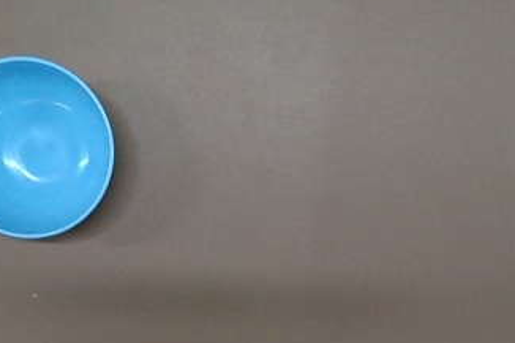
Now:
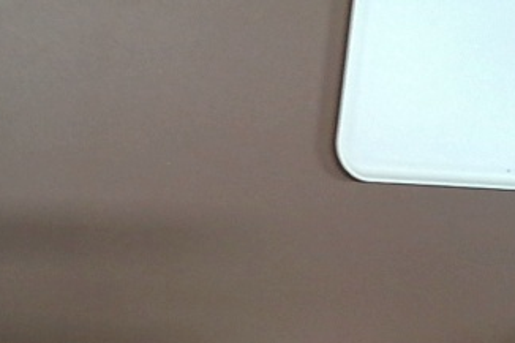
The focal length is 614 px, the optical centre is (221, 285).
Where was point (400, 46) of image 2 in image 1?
out of view
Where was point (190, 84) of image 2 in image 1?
[429, 132]
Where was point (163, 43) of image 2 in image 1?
[405, 97]
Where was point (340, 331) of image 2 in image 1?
out of view
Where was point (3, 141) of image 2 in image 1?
[264, 188]
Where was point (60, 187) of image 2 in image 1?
[310, 227]
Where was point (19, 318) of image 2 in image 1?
out of view
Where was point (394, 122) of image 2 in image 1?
out of view
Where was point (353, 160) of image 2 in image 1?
out of view
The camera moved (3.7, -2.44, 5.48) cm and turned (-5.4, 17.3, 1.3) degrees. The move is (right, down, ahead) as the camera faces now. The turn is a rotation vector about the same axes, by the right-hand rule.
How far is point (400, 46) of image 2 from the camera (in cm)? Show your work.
In image 1: out of view, so can't triangulate
Depth by eye ≈ 50.8 cm
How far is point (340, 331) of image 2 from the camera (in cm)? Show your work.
In image 1: out of view, so can't triangulate
Depth by eye ≈ 57.0 cm
